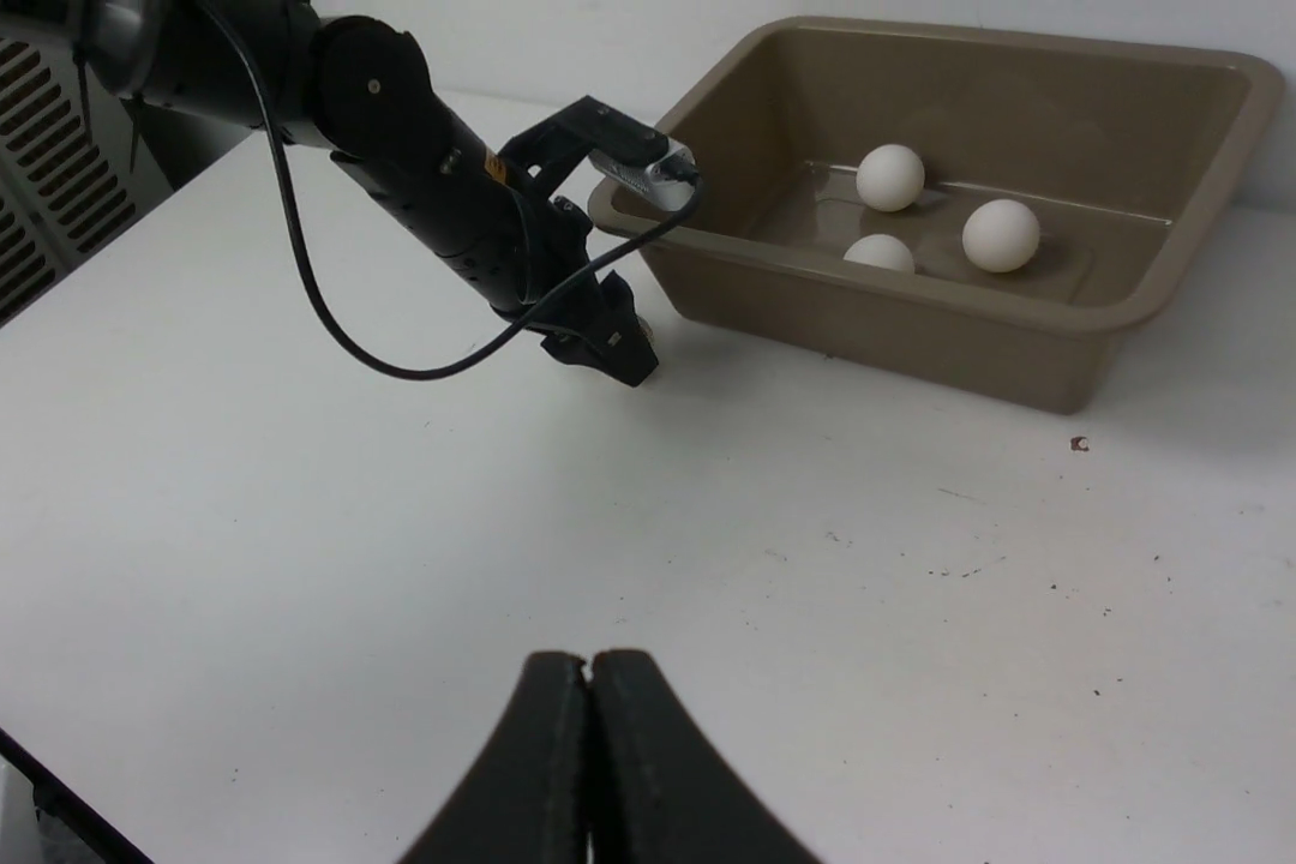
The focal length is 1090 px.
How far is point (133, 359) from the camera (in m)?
0.798
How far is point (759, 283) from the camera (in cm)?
58.4
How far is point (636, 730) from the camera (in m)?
0.096
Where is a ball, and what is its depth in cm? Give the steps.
Location: (888, 178)
Endpoints: (856, 178), (924, 178)
Apparent size = 924 - 856 = 68 px
Real size ≈ 4.0 cm
Depth = focal length × real size / apparent size = 1090 × 4.0 / 68 = 64.1 cm
